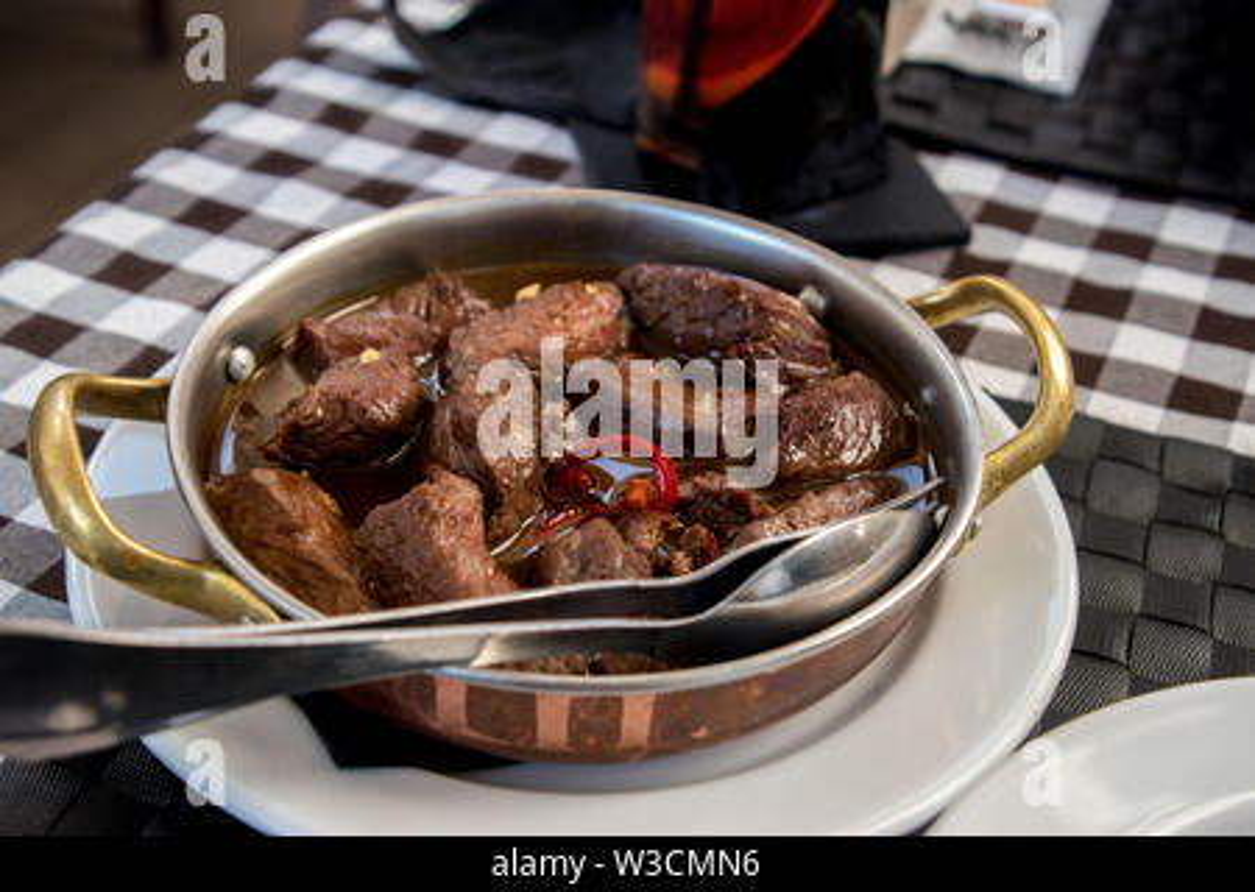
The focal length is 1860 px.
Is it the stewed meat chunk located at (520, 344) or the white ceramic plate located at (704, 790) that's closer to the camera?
white ceramic plate
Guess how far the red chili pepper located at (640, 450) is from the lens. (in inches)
15.3
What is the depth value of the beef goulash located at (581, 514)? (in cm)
37.5
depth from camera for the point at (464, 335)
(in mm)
404
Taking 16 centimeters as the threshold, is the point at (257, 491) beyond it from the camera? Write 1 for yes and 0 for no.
1
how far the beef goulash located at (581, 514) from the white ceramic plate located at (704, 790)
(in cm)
7.0
